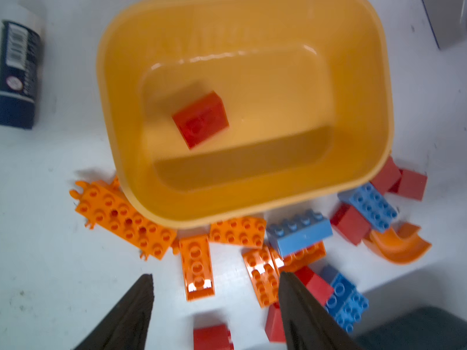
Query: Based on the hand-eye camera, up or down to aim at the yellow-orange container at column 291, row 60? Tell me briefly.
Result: It's up.
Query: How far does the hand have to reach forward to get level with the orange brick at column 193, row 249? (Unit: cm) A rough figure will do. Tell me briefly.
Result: 10 cm.
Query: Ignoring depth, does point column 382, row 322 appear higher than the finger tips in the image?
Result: No.
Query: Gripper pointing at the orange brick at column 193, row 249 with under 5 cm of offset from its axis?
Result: No
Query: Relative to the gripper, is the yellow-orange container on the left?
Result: No
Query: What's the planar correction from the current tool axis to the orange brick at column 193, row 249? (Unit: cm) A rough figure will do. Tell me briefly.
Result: Move 3 cm left and 8 cm down.
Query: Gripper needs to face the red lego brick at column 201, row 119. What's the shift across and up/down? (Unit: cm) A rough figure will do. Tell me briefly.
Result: Roughly 1 cm left and 5 cm up.
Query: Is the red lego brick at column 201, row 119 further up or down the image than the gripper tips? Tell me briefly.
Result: In the image, the red lego brick at column 201, row 119 appears further up.
